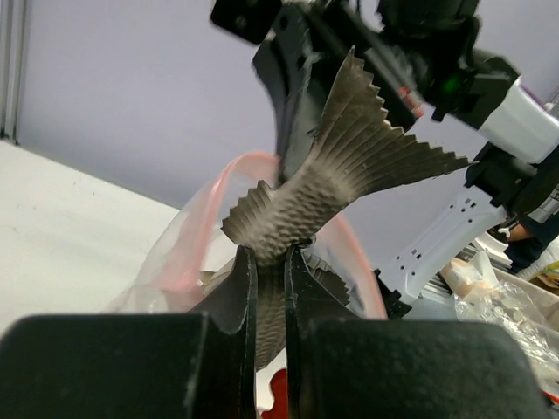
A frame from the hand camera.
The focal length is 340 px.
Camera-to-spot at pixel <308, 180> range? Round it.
Estimated at 5 inches.
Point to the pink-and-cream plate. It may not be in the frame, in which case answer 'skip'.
skip
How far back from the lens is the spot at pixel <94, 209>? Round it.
Roughly 24 inches from the viewpoint.
